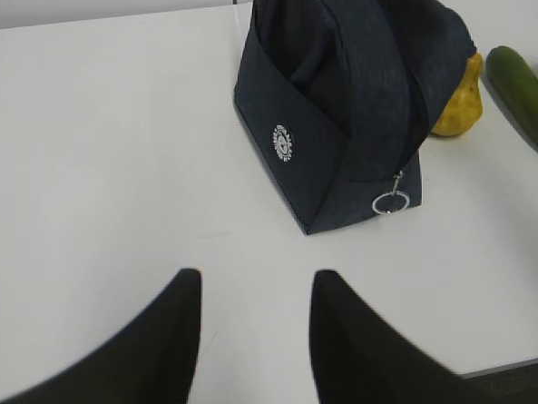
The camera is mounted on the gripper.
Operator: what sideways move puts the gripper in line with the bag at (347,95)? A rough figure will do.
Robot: 58 millimeters right, roughly.
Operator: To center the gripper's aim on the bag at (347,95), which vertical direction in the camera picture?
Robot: Move the hand up.
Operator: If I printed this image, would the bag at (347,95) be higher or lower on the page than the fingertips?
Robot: The bag at (347,95) is higher in the image.
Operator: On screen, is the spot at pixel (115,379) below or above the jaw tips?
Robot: The spot at pixel (115,379) appears below the jaw tips in the 2D image.
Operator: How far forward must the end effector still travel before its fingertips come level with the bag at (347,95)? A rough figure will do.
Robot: Approx. 177 millimeters.
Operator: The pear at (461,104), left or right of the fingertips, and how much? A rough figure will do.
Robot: Around 186 millimeters right.
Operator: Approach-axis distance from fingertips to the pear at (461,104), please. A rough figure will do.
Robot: 299 millimeters.
